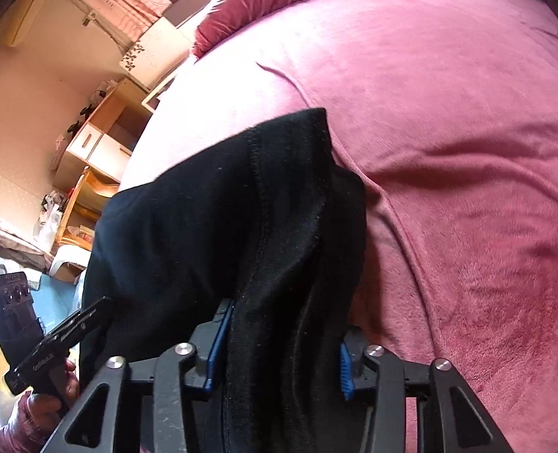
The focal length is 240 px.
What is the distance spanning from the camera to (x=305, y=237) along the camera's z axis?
0.09 metres

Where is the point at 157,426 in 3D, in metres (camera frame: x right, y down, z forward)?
(-0.031, 0.050, 0.037)

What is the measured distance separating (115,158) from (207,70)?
1152 mm

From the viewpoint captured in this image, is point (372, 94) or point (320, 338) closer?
point (320, 338)

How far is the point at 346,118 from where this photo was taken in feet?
0.56

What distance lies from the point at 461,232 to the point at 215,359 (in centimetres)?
14.1

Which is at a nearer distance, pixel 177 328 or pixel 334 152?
pixel 177 328

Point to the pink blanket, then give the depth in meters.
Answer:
(452, 108), 0.127 meters

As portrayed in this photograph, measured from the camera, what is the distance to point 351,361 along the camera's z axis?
73 mm

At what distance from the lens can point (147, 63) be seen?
128.5 centimetres

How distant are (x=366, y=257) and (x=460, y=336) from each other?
0.07 metres

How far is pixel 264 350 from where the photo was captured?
0.08 m

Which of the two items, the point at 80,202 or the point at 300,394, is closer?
the point at 300,394

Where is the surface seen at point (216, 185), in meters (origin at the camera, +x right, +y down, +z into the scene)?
(-0.030, -0.020, 0.109)

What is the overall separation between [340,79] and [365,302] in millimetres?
208

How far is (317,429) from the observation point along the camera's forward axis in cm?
7.2

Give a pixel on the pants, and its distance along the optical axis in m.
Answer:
(211, 212), 0.111 m

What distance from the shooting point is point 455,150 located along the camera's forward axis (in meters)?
0.12

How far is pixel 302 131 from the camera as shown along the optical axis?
9.7cm
